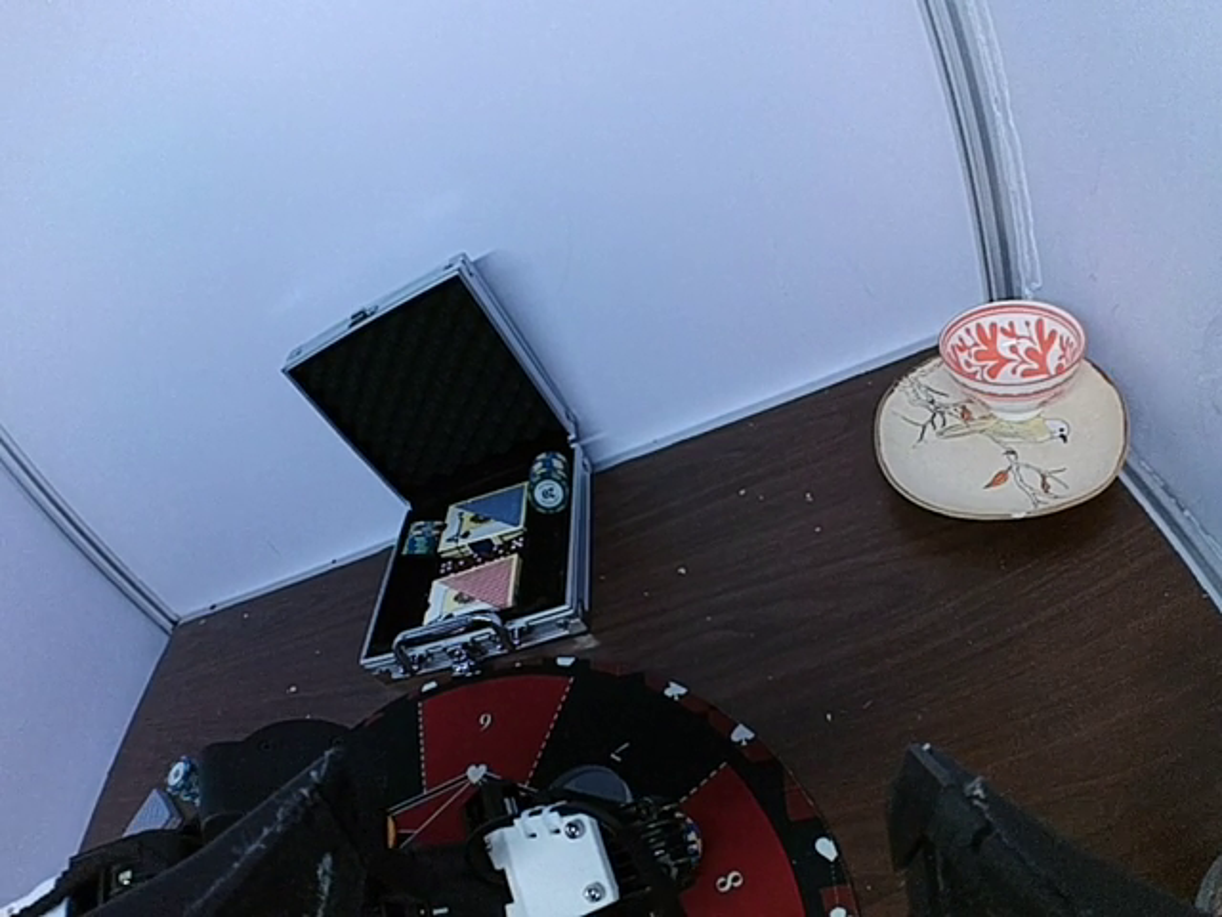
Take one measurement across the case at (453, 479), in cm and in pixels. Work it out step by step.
Physical span ≈ 30.5 cm
Opposite edges: (403, 289), (499, 655)
Apparent span = √((499 − 403)² + (655 − 289)²) = 378 px
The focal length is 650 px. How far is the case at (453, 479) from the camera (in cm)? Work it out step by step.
Depth = focal length × physical span ÷ apparent span = 650 × 30.5 ÷ 378 = 52.4 cm
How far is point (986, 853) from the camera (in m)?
0.063
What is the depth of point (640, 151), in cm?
48.4
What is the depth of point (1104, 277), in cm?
38.1
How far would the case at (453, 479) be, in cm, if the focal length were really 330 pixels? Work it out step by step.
Depth = focal length × physical span ÷ apparent span = 330 × 30.5 ÷ 378 = 26.6 cm
